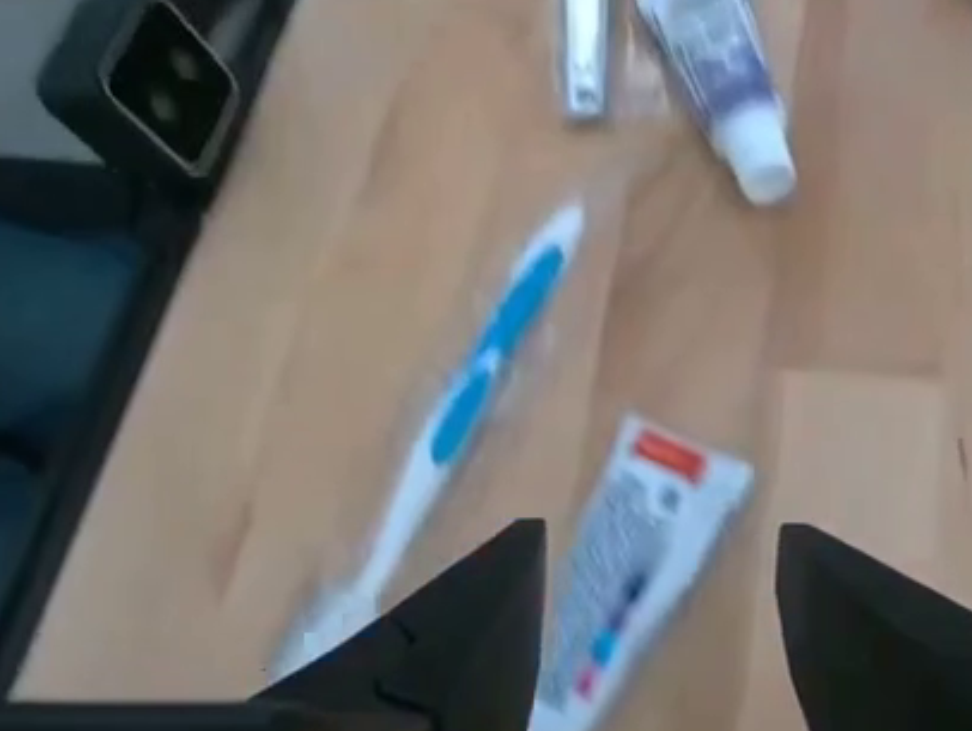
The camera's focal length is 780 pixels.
Which direction, right or left, would the white tube at 623,569 need to go to end up on the other side of the toothbrush at 456,437 as seen by the camera? left
Would choosing the toothbrush at 456,437 be an error if the request was for whichever of the toothbrush at 456,437 and the white tube at 623,569 is further right in the image? yes
